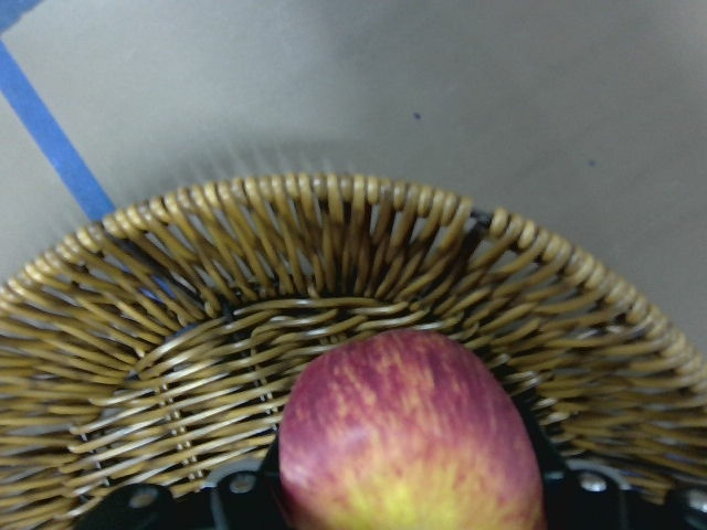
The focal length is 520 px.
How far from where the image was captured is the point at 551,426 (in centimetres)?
17.6

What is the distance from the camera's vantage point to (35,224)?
17.6 cm

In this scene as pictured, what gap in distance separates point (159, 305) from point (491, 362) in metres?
0.107

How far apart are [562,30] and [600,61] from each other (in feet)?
0.050

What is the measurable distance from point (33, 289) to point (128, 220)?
33 millimetres

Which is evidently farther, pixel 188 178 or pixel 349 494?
pixel 188 178

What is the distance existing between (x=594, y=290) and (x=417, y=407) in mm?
63

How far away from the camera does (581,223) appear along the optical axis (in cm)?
16.9

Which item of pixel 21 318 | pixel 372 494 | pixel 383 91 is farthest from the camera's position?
pixel 383 91

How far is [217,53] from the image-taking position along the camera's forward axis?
0.163m

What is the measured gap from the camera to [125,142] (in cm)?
17.0

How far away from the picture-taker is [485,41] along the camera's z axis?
0.159 m

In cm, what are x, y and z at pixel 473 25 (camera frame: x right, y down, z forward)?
(3.4, -7.4, 15.9)

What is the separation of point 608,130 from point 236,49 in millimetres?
120

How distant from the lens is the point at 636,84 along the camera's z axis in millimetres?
160

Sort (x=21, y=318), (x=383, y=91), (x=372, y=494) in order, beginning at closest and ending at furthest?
(x=372, y=494) < (x=21, y=318) < (x=383, y=91)

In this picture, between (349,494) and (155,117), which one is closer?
(349,494)

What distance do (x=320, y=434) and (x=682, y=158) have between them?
142 mm

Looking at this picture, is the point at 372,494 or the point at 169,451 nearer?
the point at 372,494

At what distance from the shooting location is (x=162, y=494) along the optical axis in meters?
0.104

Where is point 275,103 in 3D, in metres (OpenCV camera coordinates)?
(-0.028, -0.052, 0.166)

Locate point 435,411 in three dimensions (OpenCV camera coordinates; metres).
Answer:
(0.015, 0.030, 0.105)

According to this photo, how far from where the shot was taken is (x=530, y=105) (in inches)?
6.39
